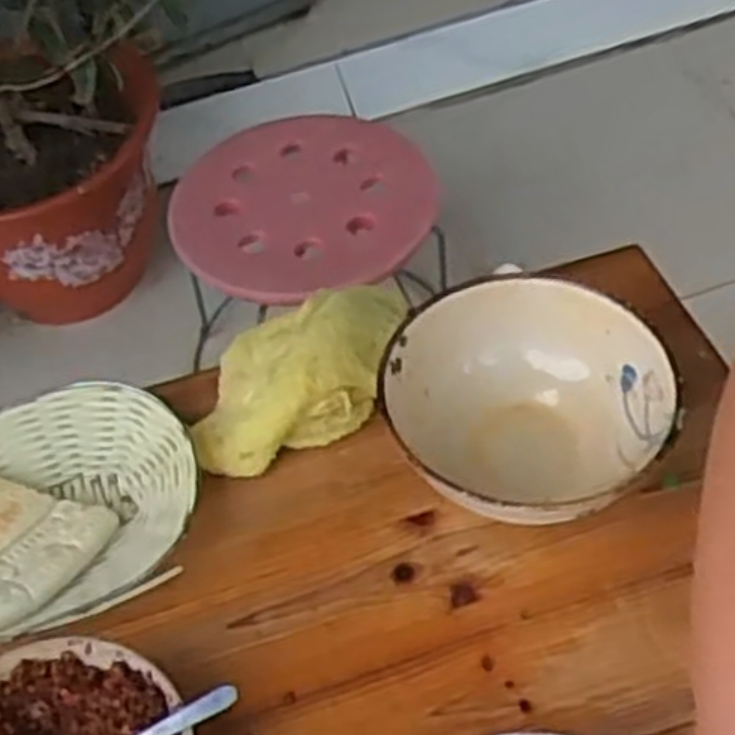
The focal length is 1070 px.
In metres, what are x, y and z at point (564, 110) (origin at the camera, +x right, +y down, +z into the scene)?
(0.314, -0.412, 1.734)

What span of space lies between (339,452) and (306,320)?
89 millimetres

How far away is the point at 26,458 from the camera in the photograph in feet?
2.268

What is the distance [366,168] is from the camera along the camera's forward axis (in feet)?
4.223

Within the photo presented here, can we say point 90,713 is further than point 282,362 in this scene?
No

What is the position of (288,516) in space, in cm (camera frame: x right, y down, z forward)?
(-4.9, 9.3, 67.2)

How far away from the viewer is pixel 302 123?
4.261 ft

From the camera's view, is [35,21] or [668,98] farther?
[668,98]

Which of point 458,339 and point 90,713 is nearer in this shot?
point 90,713

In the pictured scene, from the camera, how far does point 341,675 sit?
0.611 m

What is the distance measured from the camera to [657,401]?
637 millimetres

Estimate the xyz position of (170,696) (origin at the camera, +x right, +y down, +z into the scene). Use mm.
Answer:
(-101, 169, 551)

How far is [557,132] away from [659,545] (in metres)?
1.187

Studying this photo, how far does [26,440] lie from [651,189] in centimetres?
124.8

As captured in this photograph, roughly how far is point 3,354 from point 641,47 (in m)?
1.113

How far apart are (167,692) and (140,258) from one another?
3.449ft

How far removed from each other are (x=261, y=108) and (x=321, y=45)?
14.9 centimetres

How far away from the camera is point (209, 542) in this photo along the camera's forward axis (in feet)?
2.165

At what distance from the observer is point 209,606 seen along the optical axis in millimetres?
636

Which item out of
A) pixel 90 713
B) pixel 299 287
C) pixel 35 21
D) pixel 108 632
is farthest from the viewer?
pixel 35 21

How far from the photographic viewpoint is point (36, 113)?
54.34 inches

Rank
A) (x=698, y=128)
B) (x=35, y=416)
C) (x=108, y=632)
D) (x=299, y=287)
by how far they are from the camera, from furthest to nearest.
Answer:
(x=698, y=128), (x=299, y=287), (x=35, y=416), (x=108, y=632)

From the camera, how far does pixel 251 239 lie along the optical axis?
3.902 ft
